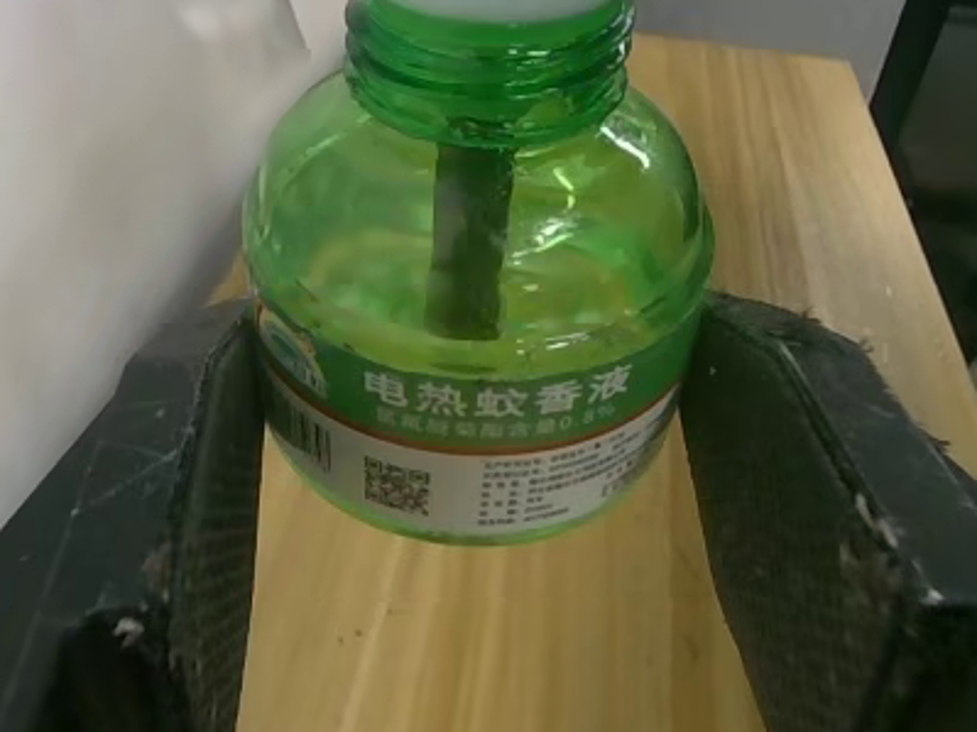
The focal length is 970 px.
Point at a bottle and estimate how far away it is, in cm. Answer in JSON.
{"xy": [500, 429], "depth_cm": 7.7}
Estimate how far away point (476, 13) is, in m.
0.07
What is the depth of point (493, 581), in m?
0.26
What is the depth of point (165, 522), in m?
0.06
